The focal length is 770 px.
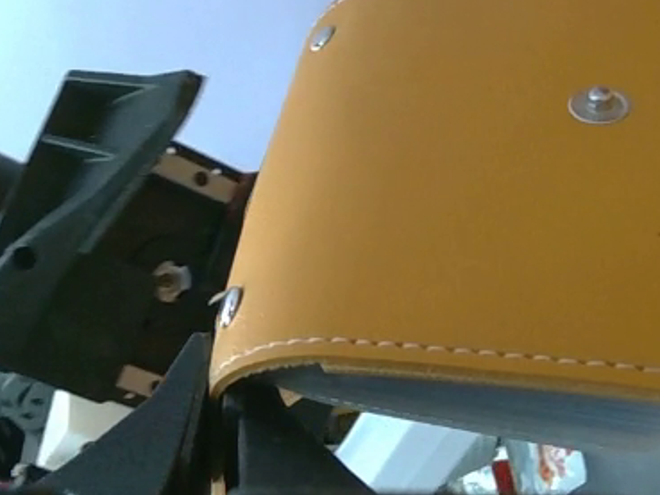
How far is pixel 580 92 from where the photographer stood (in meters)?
0.121

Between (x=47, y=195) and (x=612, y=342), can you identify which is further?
(x=47, y=195)

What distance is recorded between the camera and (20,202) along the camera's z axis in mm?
248

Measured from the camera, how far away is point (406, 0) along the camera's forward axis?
143 millimetres

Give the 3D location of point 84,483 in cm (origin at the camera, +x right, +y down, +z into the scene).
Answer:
(-2.5, 2.4, 7.5)

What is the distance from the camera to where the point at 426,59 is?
5.18 inches

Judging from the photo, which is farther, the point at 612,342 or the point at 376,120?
the point at 376,120

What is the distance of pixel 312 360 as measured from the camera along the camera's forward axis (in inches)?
3.98

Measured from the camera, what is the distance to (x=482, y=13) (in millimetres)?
136

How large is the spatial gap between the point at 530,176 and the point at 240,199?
0.191m

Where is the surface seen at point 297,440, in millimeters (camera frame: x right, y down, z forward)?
(-4, 23, 92)

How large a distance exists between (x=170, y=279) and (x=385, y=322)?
0.190 metres

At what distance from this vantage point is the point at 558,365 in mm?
94

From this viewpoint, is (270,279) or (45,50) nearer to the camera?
(270,279)

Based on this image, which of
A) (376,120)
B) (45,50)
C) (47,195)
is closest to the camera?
(376,120)

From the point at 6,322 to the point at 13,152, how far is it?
0.498 m

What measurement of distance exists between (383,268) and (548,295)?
0.071ft

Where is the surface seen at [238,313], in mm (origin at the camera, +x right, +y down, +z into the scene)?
(-14, 10, 113)

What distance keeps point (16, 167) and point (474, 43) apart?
0.253m

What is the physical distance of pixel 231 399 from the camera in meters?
0.106

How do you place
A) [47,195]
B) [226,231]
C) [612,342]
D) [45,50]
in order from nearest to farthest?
[612,342], [47,195], [226,231], [45,50]

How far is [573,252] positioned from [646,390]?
0.067 feet

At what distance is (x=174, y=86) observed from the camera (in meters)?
0.199
